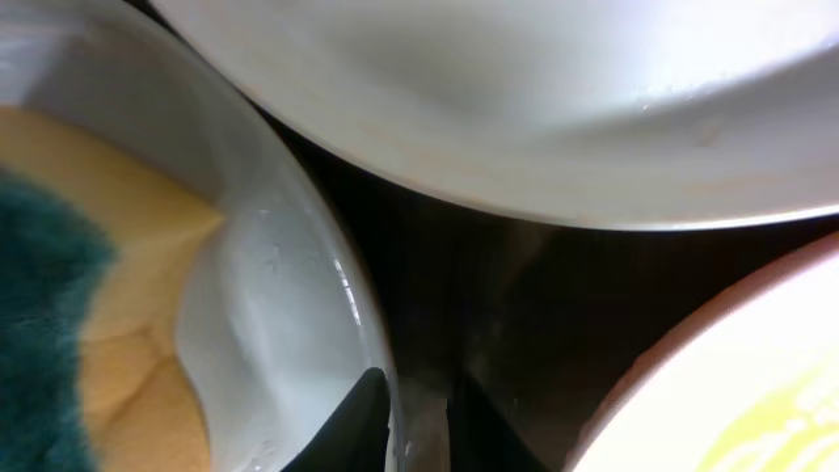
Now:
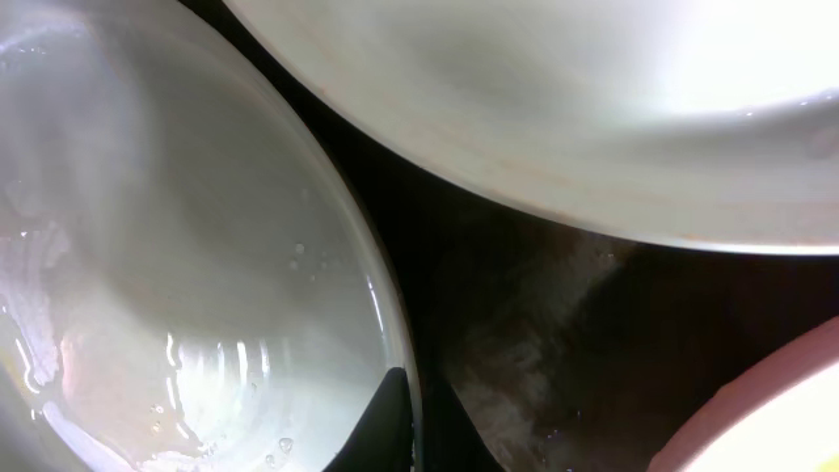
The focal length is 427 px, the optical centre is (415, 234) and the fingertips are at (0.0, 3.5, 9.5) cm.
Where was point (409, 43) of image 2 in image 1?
[351, 45]
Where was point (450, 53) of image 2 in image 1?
[393, 53]
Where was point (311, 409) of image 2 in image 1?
[293, 405]
